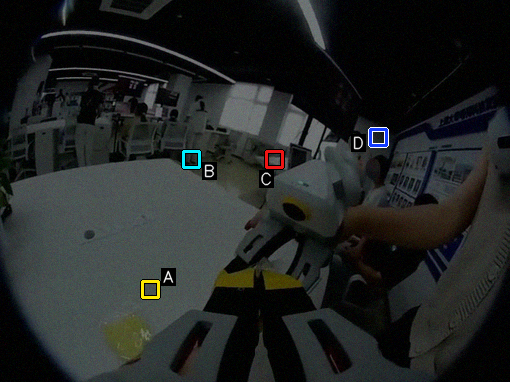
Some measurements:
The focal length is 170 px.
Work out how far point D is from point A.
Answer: About 4.95 m
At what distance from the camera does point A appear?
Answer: About 0.26 m
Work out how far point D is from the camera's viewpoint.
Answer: About 3.46 m
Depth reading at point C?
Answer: About 2.61 m
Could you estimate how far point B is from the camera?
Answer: About 3.64 m
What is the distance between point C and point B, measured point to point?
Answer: About 2.09 m
